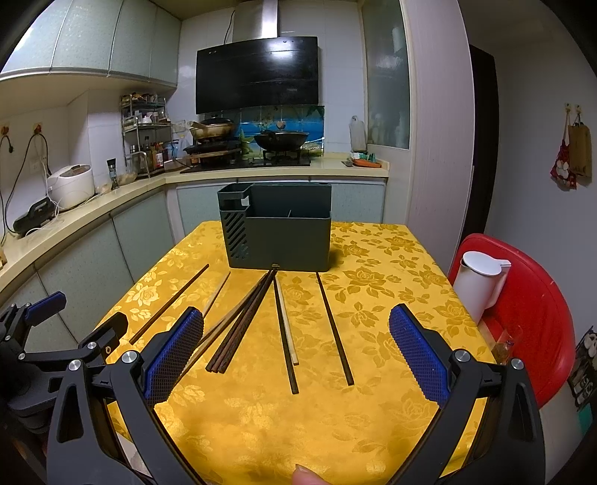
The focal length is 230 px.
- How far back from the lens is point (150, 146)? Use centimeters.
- About 122.9 cm.
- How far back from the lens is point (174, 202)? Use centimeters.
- About 116.7 cm.
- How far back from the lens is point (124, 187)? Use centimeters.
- About 96.9 cm.
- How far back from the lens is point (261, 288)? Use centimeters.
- About 40.4 cm.
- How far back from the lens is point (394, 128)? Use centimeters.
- About 93.6 cm.
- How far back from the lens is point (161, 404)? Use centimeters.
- About 19.0 cm.
